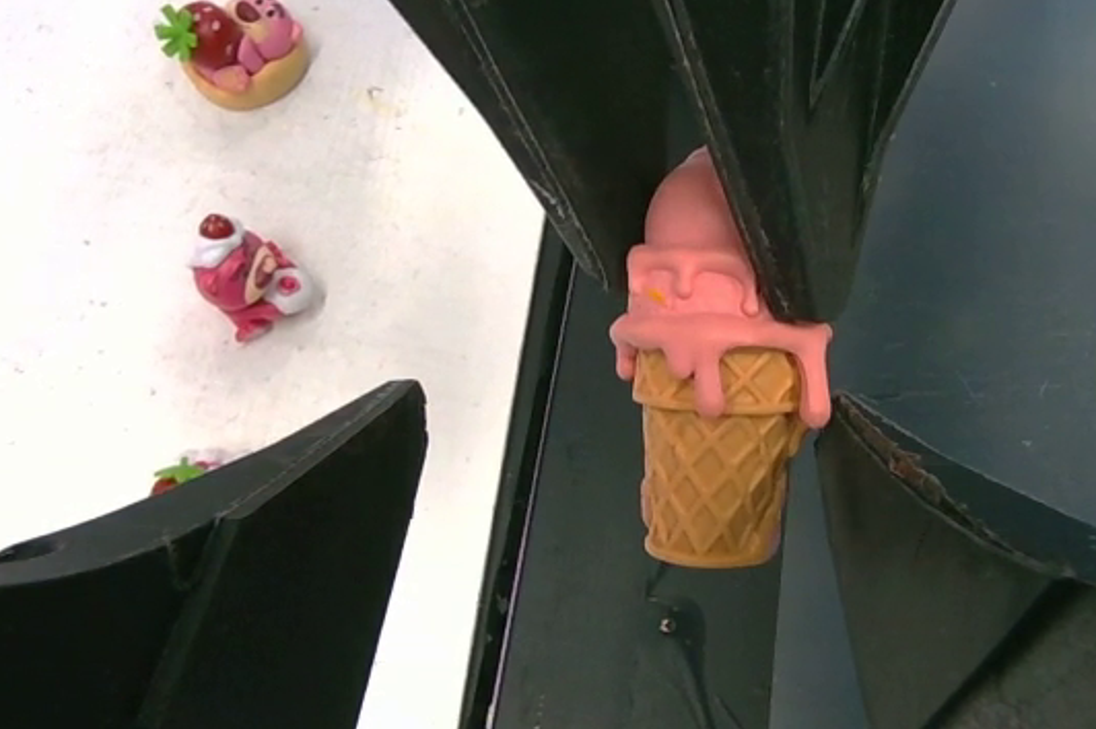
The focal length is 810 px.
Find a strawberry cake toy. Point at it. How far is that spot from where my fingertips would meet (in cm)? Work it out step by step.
Where the fingertips would meet: pixel (617, 407), depth ≈ 14.9 cm
Strawberry cake toy: pixel (244, 52), depth ≈ 40.2 cm
Forward = object depth − fingertip depth = 40.2 − 14.9 = 25.3 cm
Right of the fingertips ≈ -19.5 cm
Down from the fingertips ≈ -14.8 cm
Straight-line distance = √(forward² + right² + down²) = √(25.3² + (-19.5)² + (-14.8)²) = 35.2 cm
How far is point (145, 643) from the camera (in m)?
0.067
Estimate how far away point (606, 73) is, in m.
0.127
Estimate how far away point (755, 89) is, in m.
0.093
